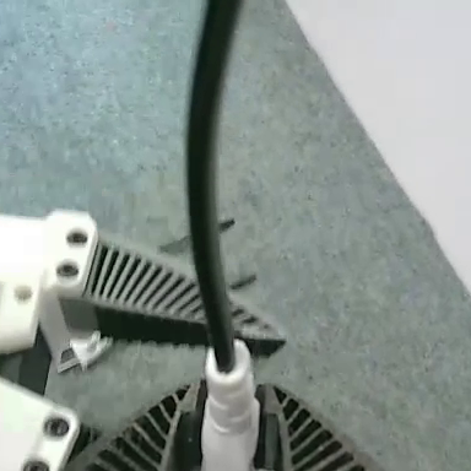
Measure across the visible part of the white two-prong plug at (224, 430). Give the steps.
True size: about 1.3 cm
Edge pixels: (201, 428), (258, 435)
Size in pixels = sqrt((258 - 201)^2 + (435 - 428)^2) = 57 px
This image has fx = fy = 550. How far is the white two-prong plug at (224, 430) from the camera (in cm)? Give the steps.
Distance from the camera = focal length * true size / size in pixels = 550 * 1.3 / 57 = 12.5 cm
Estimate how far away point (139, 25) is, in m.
0.604
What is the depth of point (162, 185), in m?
0.500
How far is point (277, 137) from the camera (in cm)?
59.2
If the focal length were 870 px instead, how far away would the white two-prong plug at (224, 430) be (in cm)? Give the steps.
Distance from the camera = focal length * true size / size in pixels = 870 * 1.3 / 57 = 19.8 cm
